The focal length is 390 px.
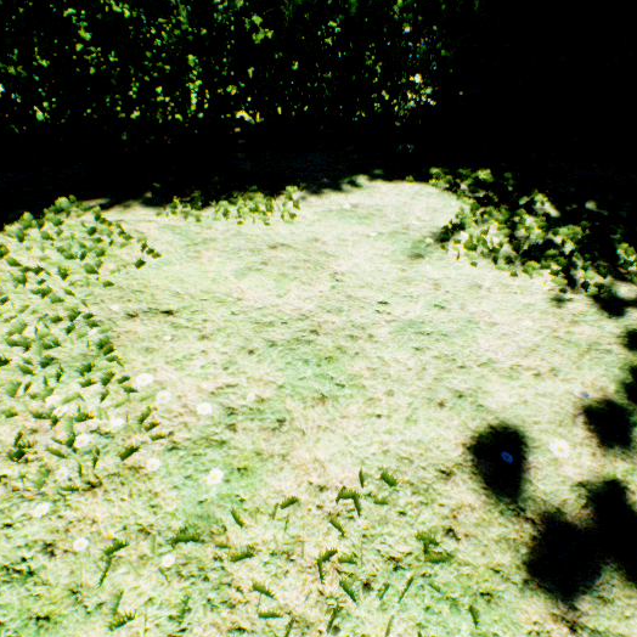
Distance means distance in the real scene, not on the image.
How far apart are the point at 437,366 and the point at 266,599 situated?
161 cm

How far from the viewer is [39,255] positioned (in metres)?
3.45

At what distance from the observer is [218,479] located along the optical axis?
6.03 ft

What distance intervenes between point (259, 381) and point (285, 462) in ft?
1.87

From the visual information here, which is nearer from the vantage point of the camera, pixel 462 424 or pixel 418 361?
pixel 462 424

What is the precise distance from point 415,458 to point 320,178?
13.3 ft

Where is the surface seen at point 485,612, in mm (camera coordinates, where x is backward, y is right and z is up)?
(-1553, 702, -1230)

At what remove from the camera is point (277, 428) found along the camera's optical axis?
86.9 inches

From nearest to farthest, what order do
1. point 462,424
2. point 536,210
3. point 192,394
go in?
point 462,424, point 192,394, point 536,210

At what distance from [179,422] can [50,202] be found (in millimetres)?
3344

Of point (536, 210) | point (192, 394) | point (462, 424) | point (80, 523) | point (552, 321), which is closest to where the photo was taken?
point (80, 523)

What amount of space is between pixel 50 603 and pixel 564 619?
2.08 metres

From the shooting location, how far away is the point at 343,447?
6.95ft

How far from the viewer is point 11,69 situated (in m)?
5.92

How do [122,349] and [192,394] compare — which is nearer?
[192,394]

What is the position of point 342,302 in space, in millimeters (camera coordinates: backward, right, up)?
(-3053, 195, 125)

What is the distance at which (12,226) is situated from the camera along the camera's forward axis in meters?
3.83

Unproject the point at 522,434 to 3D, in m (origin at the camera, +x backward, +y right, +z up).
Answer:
(-2.15, 1.18, -0.67)

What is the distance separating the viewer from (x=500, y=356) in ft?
8.57

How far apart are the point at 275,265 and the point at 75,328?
1.54 meters

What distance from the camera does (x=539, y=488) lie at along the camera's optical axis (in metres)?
1.93

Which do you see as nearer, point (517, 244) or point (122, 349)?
point (122, 349)

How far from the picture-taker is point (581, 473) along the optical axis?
6.48ft
